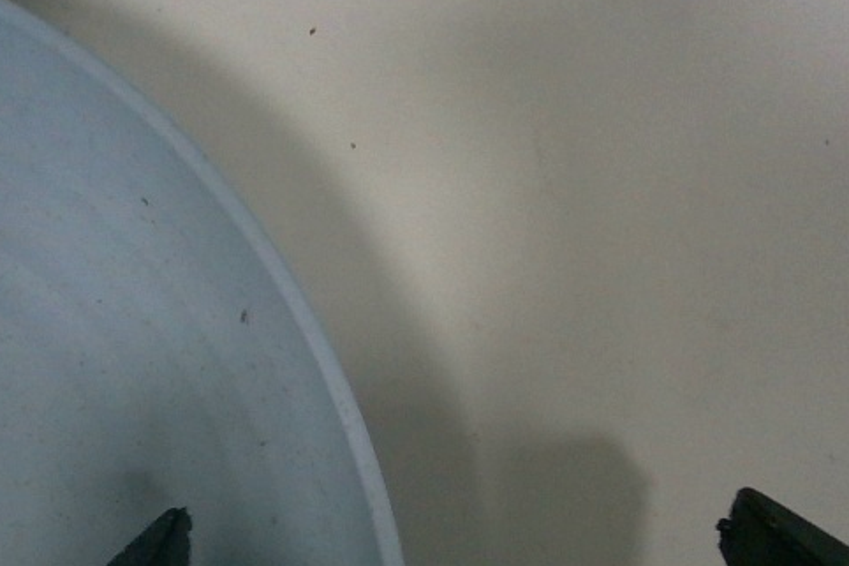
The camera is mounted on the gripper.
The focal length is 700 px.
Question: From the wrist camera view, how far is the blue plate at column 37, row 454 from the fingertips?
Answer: 59 millimetres.

